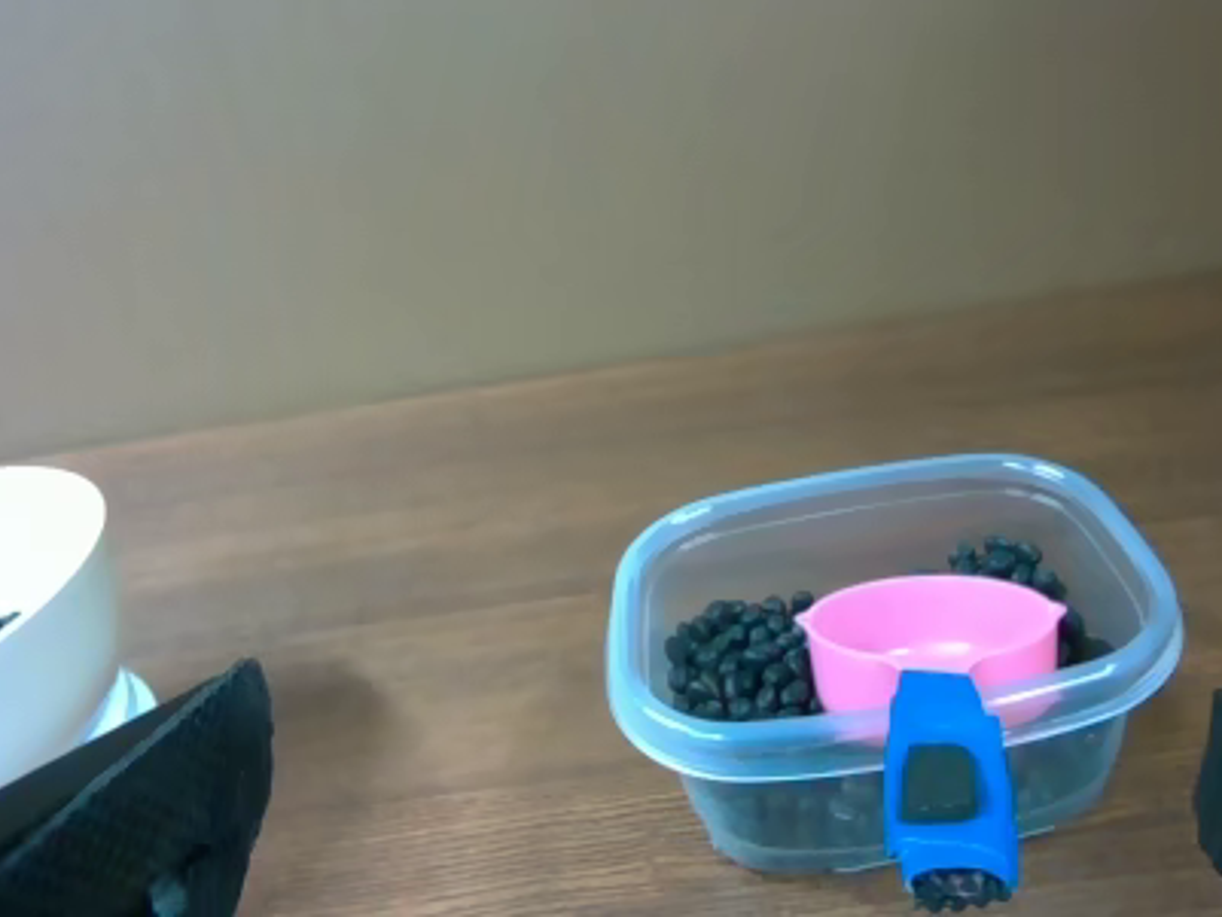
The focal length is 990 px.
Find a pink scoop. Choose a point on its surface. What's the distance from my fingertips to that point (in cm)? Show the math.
Where the fingertips would meet: pixel (749, 729), depth ≈ 9.5 cm
Pink scoop: pixel (967, 626), depth ≈ 30.7 cm
Forward = object depth − fingertip depth = 30.7 − 9.5 = 21.2 cm
Right of the fingertips ≈ 6.7 cm
Down from the fingertips ≈ 4.6 cm
Straight-line distance = √(forward² + right² + down²) = √(21.2² + 6.7² + 4.6²) = 22.7 cm
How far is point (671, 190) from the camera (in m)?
0.596
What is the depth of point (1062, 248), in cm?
63.5
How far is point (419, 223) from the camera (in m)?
0.589
